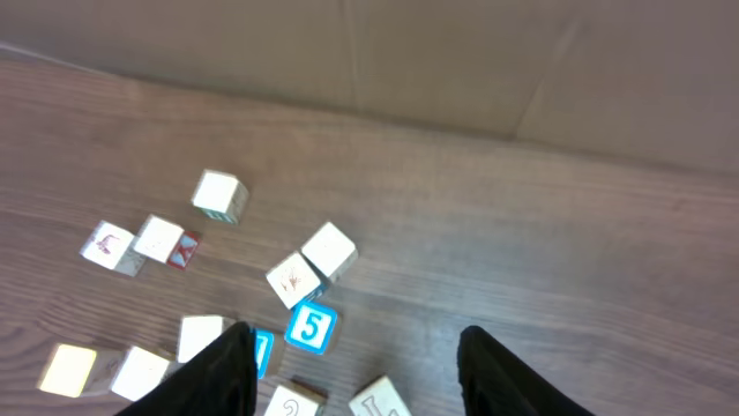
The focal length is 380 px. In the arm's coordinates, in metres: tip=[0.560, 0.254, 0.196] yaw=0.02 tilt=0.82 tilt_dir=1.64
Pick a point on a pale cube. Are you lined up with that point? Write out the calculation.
Pale cube: pixel (106, 250)
Where the gripper would land if lowered vertically: (379, 354)
Offset right in the picture ≈ -0.217 m
Offset up in the picture ≈ 0.075 m
Picture right, in the arm's axes = (cos(yaw), sin(yaw)) = (cos(0.02), sin(0.02)) = (1.000, 0.020)
Picture up, in the arm's axes = (-sin(yaw), cos(yaw)) = (-0.020, 1.000)
Move = offset right · picture right + offset up · picture up = -0.217 · (1.000, 0.020) + 0.075 · (-0.020, 1.000) = (-0.218, 0.071) m
New position = tip + move = (0.560, 0.254) + (-0.218, 0.071) = (0.342, 0.325) m
Length of the move = √((-0.218)² + 0.071²) = 0.229 m
Lined up (within 0.02 m)? 0.229 ≥ 0.02, so no
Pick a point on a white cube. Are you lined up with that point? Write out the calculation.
White cube: pixel (222, 194)
Where the gripper would land if lowered vertically: (379, 354)
Offset right in the picture ≈ -0.129 m
Offset up in the picture ≈ 0.121 m
Picture right, in the arm's axes = (cos(yaw), sin(yaw)) = (cos(0.02), sin(0.02)) = (1.000, 0.020)
Picture up, in the arm's axes = (-sin(yaw), cos(yaw)) = (-0.020, 1.000)
Move = offset right · picture right + offset up · picture up = -0.129 · (1.000, 0.020) + 0.121 · (-0.020, 1.000) = (-0.131, 0.118) m
New position = tip + move = (0.560, 0.254) + (-0.131, 0.118) = (0.429, 0.372) m
Length of the move = √((-0.131)² + 0.118²) = 0.176 m
Lined up (within 0.02 m)? 0.176 ≥ 0.02, so no
